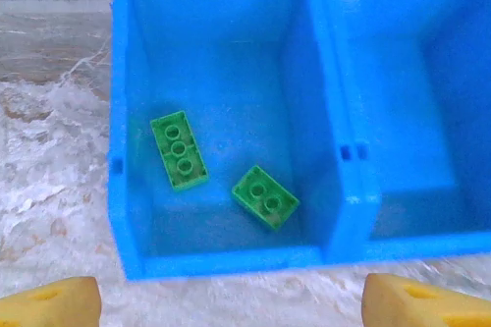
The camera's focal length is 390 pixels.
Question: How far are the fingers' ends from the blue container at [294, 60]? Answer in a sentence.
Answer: The blue container at [294, 60] lies roughly 0.269 metres from the fingertips.

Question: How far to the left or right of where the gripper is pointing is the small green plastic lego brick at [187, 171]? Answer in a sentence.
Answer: The left-right offset of the small green plastic lego brick at [187, 171] with respect to the end effector is 0.036 metres left.

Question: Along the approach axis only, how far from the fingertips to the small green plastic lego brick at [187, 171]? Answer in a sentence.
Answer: Moving straight along its axis, the tool tip reaches the level of the small green plastic lego brick at [187, 171] after 0.224 metres.

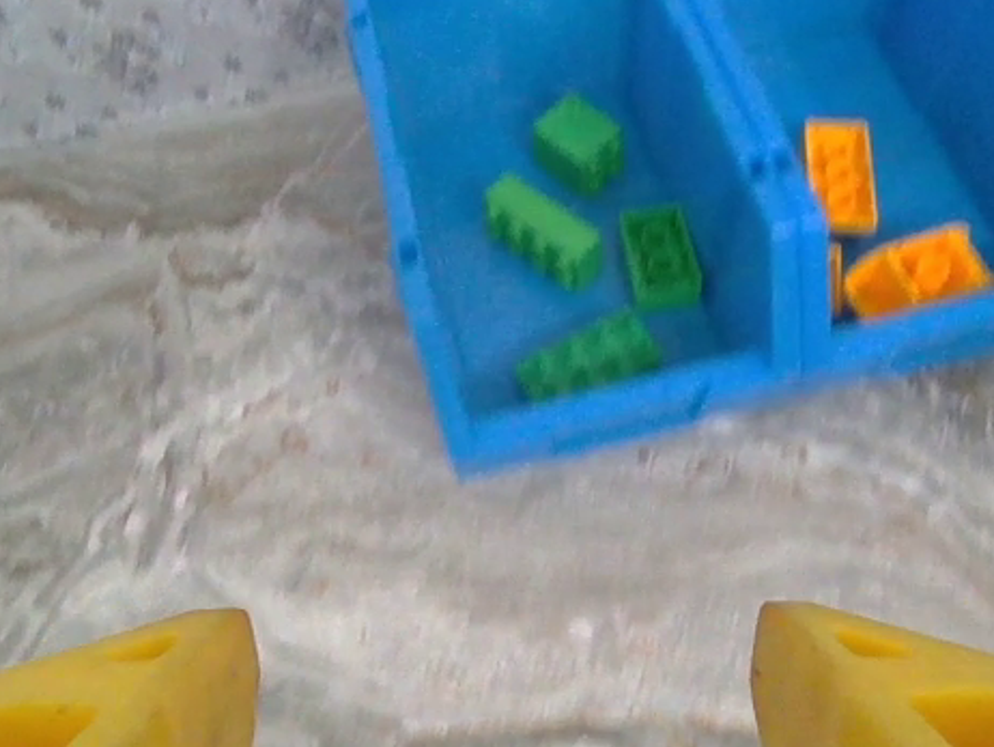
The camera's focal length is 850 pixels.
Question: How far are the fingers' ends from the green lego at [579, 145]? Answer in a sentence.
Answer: The green lego at [579, 145] lies roughly 0.379 metres from the fingertips.

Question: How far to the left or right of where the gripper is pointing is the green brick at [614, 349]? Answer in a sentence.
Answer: The left-right offset of the green brick at [614, 349] with respect to the end effector is 0.055 metres right.

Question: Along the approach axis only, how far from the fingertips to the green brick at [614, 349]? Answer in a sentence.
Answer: Moving straight along its axis, the tool tip reaches the level of the green brick at [614, 349] after 0.293 metres.

